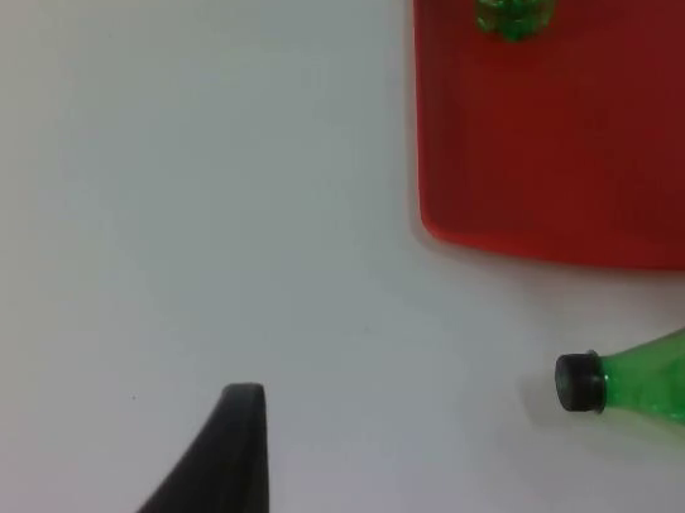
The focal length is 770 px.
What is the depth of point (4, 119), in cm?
59.3
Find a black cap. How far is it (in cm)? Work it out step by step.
Position in the image: (580, 382)
Edges: (580, 354), (580, 411)
Size in pixels = 411 - 354 = 57 px
Physical size ≈ 2.9 cm
Distance = focal length * physical size / size in pixels = 770 * 2.9 / 57 = 39.2 cm
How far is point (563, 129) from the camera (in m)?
0.555
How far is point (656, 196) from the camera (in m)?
0.511
